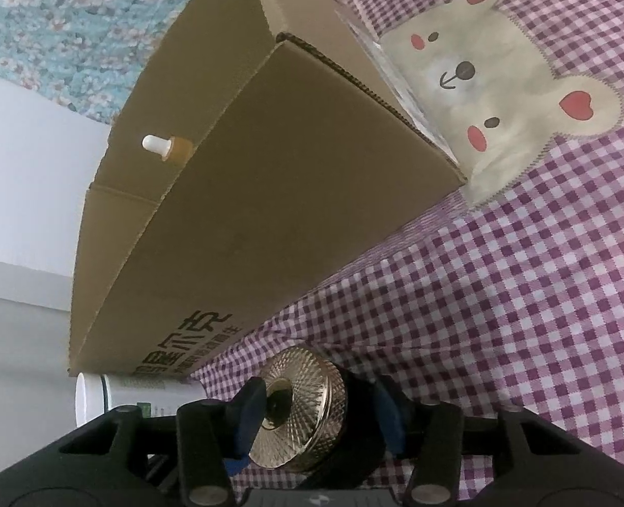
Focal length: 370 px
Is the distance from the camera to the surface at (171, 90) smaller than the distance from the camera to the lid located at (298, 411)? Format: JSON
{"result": false}

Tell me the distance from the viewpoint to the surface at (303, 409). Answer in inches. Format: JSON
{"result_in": 4.7}

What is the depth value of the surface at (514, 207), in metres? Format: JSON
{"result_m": 0.142}

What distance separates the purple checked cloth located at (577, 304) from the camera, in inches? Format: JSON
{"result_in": 4.5}

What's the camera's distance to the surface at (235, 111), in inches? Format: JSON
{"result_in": 4.2}

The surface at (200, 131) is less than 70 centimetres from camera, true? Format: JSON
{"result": true}

